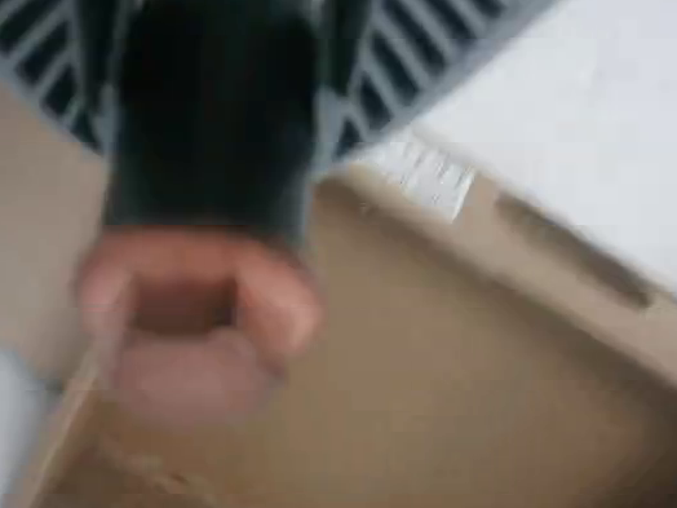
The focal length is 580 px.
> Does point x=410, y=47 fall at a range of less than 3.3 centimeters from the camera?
No.
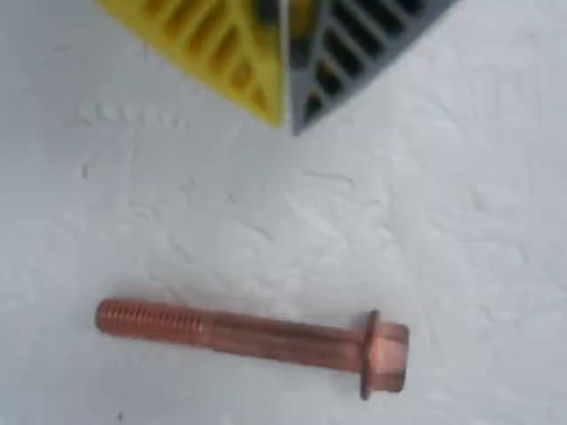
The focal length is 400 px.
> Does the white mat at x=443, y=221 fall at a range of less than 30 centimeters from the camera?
Yes.
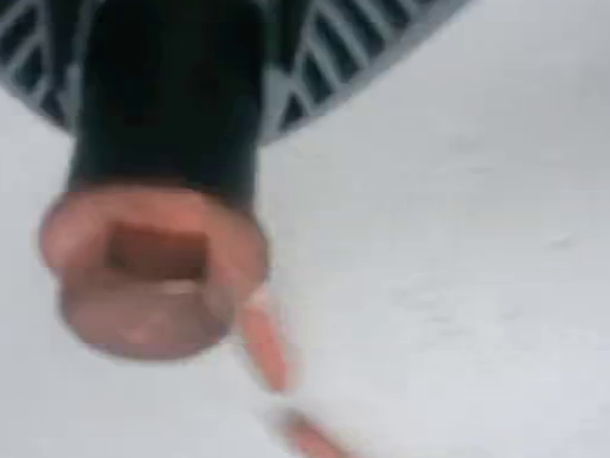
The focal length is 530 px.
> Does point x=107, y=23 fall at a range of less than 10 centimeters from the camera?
Yes.
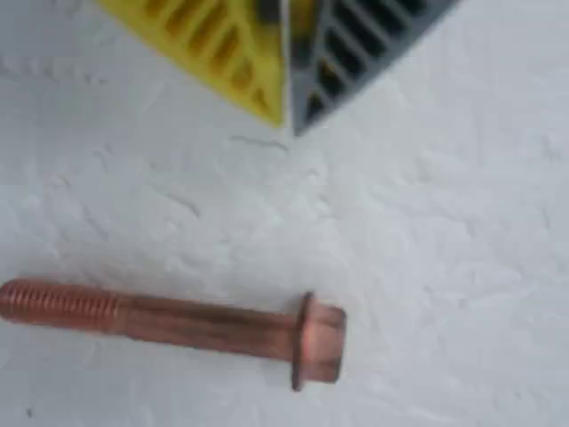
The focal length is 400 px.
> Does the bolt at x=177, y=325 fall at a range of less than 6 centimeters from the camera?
No.
